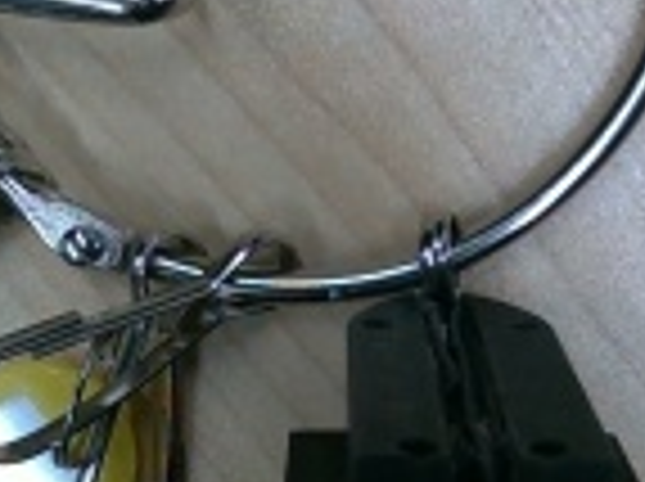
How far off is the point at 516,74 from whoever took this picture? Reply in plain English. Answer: I'd estimate 106 mm.
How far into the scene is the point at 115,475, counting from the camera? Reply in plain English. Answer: Depth: 111 mm.
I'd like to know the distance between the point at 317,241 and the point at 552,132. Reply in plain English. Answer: Estimated: 28 mm.
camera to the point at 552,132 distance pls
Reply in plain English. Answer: Roughly 106 mm.
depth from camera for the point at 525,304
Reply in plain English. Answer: Close to 109 mm.
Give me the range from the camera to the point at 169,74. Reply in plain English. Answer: Roughly 108 mm.
